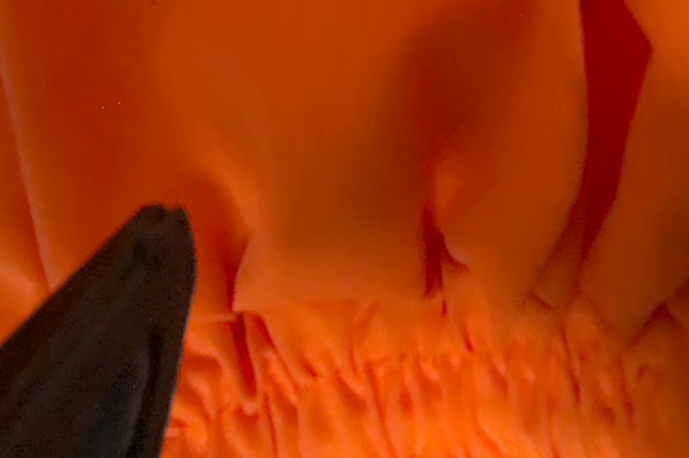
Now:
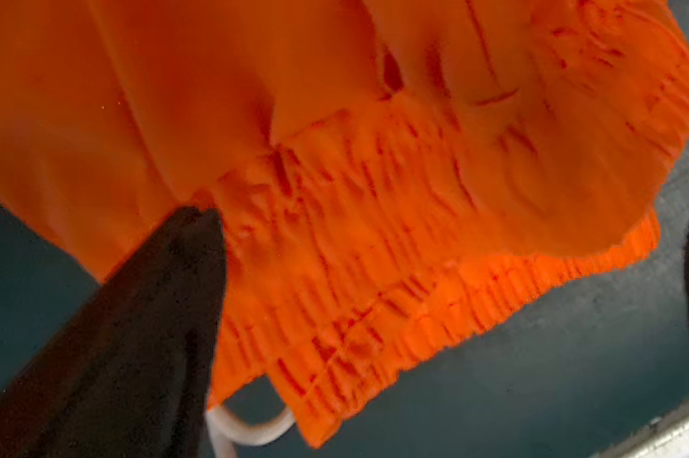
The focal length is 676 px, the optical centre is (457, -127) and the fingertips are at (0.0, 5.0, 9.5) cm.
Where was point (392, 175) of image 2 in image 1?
[415, 391]
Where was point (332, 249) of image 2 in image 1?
out of view
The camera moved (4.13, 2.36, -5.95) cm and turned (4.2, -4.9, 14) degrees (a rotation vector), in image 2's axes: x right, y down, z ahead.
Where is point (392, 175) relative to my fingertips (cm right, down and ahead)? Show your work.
Match in image 1: (415, 391)
Lens distortion: small
With the camera's turn undone = (415, 391) rotated by (-4.2, 4.9, -14) degrees = (613, 465)
Shift in y = 465 − 175 = 290 px
Pixels from centre = 465 − (-127) = 592 px
Depth = (focal length × move down − pixels from centre × move ahead) / shift = (676 × 2.36 − 592 × (-5.95)) / 290 = (1595.36 − (-3522.4)) / 290 = 5117.76 / 290 = 17.6 cm
Right of the camera ≈ -1.7 cm
Down from the camera ≈ 7.4 cm
From the fingertips = (right, down, depth) − fingertips = (-1.7, 7.4, 17.6) − (0.0, 5.0, 9.5) = (-1.7, 2.4, 8.1) cm
Between the fingers? no
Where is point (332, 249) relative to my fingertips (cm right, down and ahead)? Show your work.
Match in image 1: out of view, so can't triangulate
Depth by eye ≈ 17.5 cm
Right of the camera ≈ -3.2 cm
Down from the camera ≈ 9.1 cm
From the fingertips = (right, down, depth) − fingertips = (-3.2, 9.1, 17.5) − (0.0, 5.0, 9.5) = (-3.2, 4.1, 8.0) cm
Between the fingers? no
